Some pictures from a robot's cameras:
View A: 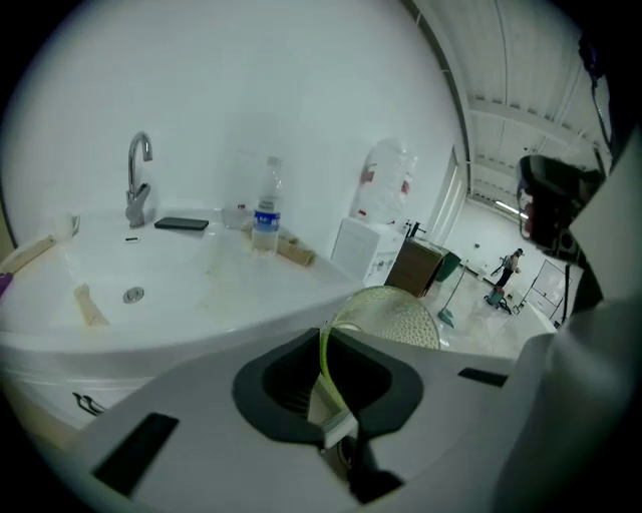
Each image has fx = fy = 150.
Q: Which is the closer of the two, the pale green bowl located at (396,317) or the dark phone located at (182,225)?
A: the pale green bowl
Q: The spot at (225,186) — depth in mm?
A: 459 millimetres
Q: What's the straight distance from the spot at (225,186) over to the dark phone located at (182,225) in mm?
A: 210 millimetres
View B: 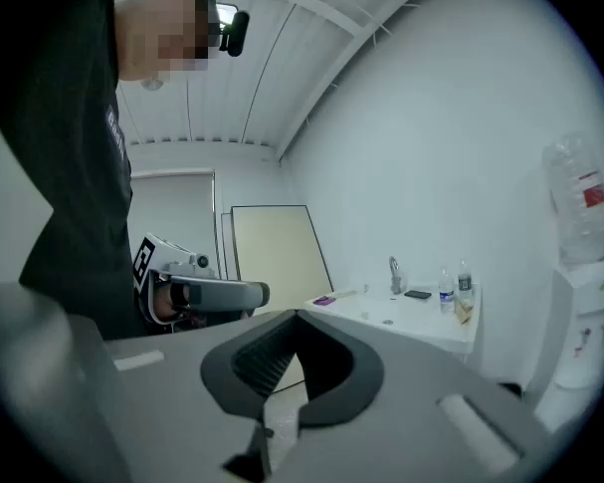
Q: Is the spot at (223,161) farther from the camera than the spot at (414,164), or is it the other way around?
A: the spot at (223,161)
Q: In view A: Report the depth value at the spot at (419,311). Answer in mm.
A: 120 millimetres
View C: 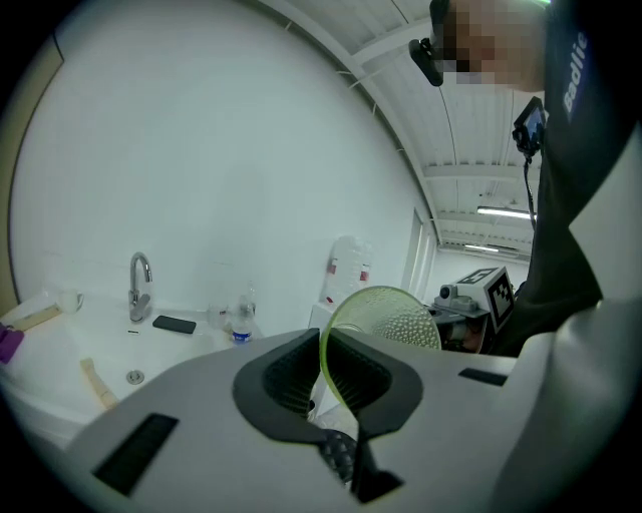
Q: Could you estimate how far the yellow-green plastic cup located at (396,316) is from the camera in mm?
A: 128 millimetres
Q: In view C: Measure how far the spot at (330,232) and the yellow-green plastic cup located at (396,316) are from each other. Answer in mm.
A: 915 millimetres
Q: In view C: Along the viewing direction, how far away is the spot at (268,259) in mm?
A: 742 millimetres
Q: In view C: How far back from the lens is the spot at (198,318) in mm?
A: 499 millimetres
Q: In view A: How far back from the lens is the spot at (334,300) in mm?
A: 260 millimetres
